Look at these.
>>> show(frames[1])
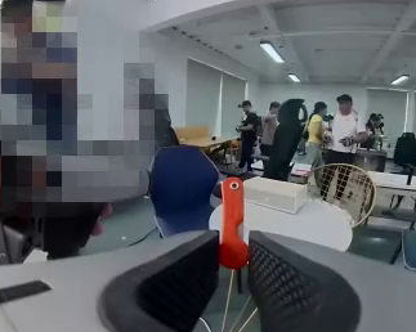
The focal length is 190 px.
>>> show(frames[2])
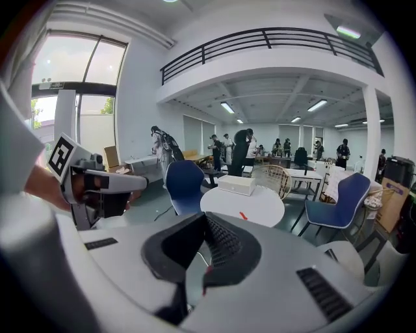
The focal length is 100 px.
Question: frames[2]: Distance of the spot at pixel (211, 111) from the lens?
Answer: 4.52 m or so.

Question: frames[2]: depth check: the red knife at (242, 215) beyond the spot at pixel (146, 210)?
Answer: no

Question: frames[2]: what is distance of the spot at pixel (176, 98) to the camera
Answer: The spot at pixel (176, 98) sits about 2.99 m away.

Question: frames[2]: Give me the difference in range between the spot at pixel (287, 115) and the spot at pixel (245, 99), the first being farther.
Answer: That's about 0.86 m.

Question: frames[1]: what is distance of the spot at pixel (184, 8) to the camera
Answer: Looks like 2.08 m.

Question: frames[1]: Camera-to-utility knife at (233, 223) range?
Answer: I'd say 0.12 m.

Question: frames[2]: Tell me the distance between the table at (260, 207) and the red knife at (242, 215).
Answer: Around 0.12 m.

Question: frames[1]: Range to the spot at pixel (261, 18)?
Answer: I'd estimate 2.45 m.

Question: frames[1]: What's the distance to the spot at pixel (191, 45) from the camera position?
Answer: The depth is 3.67 m.

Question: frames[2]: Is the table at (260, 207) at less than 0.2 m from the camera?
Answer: no

